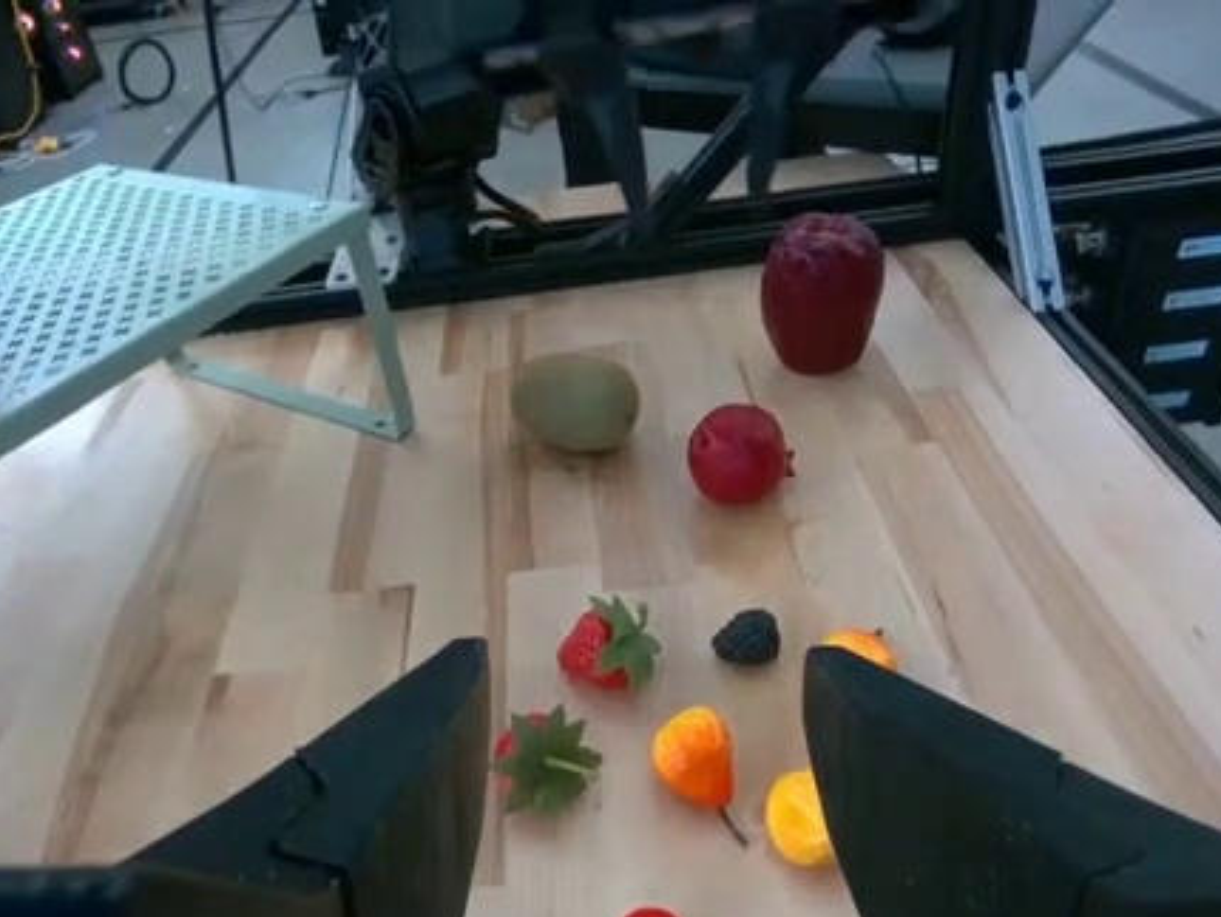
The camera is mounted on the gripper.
Prompt: Which half of the photo, right or left, would you crop off to get rid of the red apple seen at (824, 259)?
Response: right

Prompt: After the wrist spins the camera 360 degrees about its viewing axis, where does the red apple appear, right or left?
Response: right

